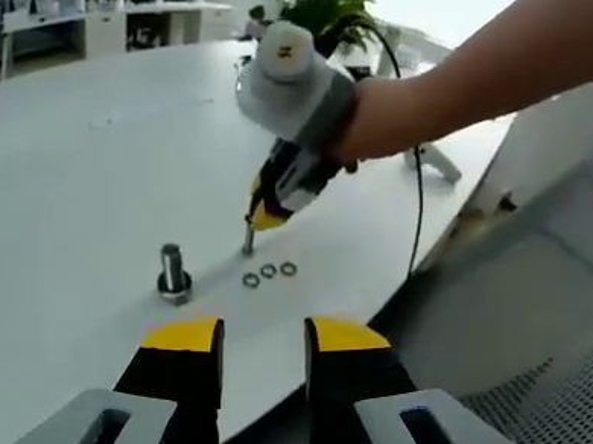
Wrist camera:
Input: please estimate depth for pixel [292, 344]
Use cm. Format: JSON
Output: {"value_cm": 30.4}
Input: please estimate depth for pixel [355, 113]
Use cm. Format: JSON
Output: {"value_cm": 22.6}
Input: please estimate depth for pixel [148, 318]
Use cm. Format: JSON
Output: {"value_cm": 28.7}
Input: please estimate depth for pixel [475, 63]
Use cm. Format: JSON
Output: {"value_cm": 17.8}
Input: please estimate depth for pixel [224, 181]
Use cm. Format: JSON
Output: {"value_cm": 47.9}
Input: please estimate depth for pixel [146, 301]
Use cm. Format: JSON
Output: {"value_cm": 30.0}
